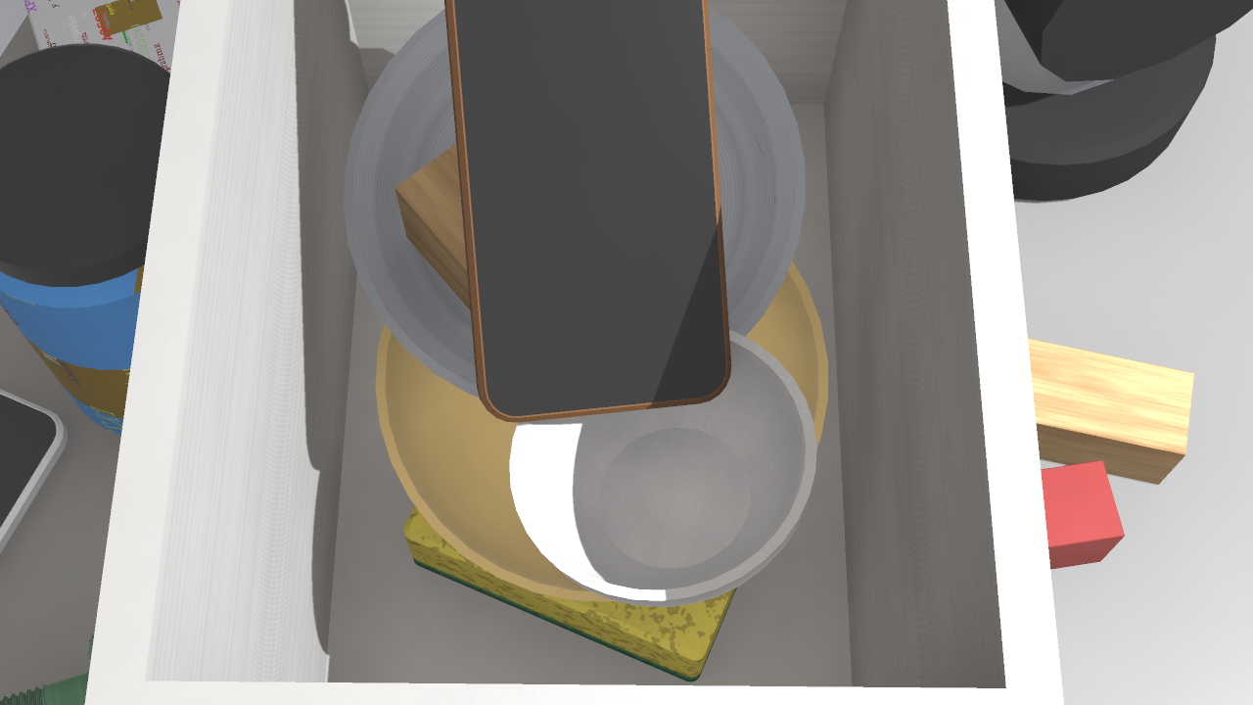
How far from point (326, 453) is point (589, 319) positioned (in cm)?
14.3

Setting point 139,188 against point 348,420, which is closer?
point 139,188

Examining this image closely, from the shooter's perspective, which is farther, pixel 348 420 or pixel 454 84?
pixel 348 420

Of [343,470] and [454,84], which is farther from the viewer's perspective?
[343,470]

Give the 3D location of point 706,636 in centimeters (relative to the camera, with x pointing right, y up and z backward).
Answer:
(2.5, -9.1, -53.5)

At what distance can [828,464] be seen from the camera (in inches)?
23.41

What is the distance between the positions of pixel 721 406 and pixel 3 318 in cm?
28.9

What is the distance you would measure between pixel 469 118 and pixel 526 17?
0.03 metres

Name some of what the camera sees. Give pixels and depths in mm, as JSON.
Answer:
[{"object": "block", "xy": [1109, 410], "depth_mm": 574}]

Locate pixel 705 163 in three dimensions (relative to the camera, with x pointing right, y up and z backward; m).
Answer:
(0.022, 0.052, -0.459)

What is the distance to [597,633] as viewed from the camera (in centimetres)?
55.4

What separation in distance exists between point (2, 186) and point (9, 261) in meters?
0.02

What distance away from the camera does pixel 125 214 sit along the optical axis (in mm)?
479

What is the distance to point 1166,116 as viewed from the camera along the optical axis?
0.62 meters

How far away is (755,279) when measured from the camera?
50.2cm

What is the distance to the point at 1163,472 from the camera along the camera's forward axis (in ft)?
1.92

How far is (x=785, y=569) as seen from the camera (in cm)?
57.9

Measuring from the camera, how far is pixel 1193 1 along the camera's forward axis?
1.808 feet
